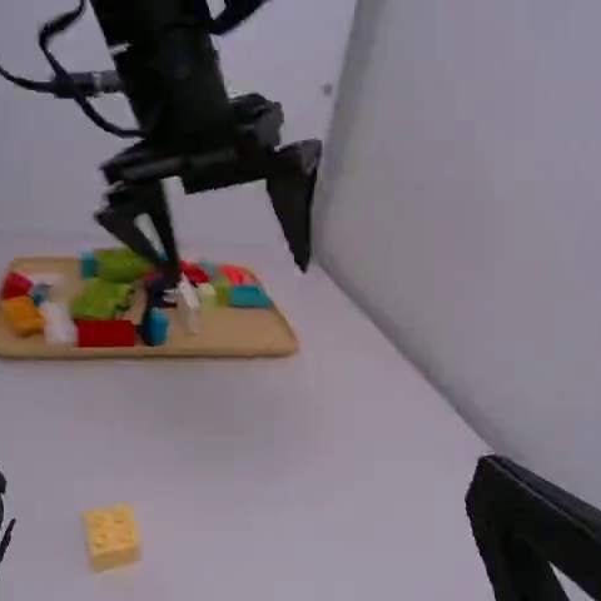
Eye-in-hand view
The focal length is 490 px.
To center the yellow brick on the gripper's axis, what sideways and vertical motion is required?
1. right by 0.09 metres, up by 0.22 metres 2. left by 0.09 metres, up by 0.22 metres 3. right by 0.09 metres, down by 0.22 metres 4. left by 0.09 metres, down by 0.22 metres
4
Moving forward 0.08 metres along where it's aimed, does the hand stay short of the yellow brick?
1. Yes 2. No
1
